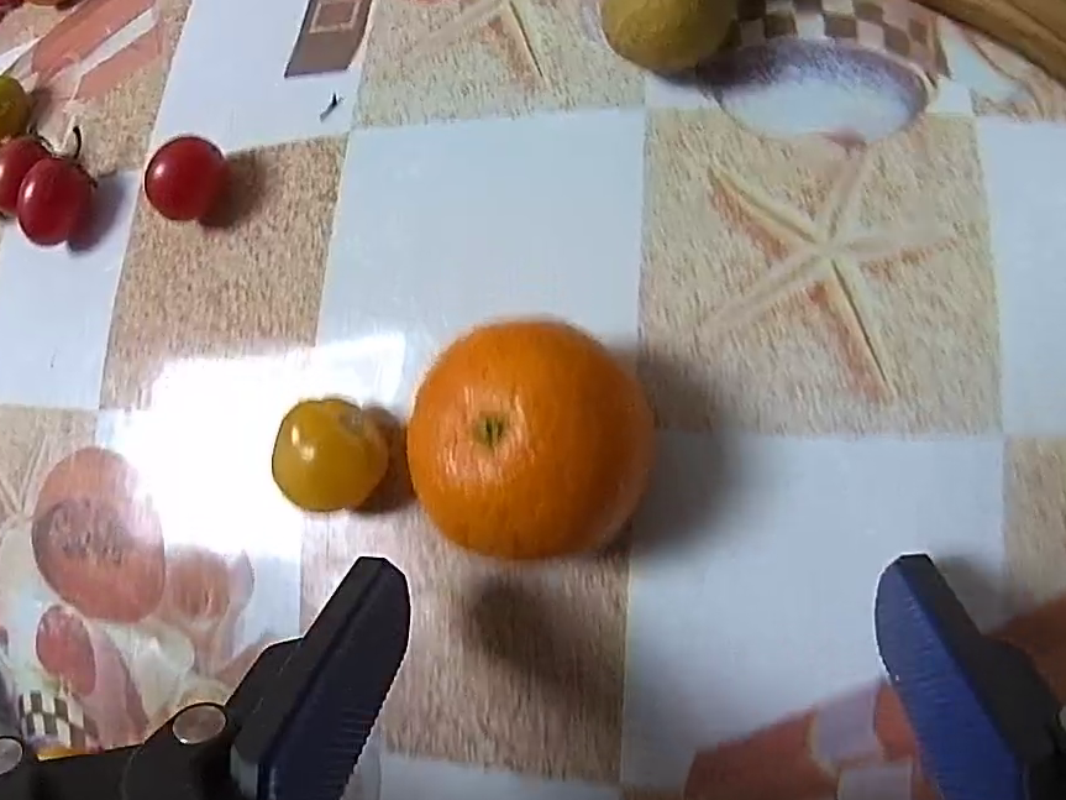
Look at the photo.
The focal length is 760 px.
- The yellow tomato at (332,451) sits toward which compass direction, west or east, if this photo was taken with the camera level and looking south?
A. east B. west
- A
- Suppose the image is cut down the middle and the two halves trade places. Would the yellow tomato at (332,451) then sit in the left-hand half?
A. yes B. no
- B
- Counting pixel columns from the left edge, does the tangerine at (531,428) sit in a lower-numbered column than the red tomato at (188,172)?
A. yes B. no
- B
- A crop window starts centred on the image; to move it farther from the red tomato at (188,172), should it slide left or right?
A. left B. right
- B
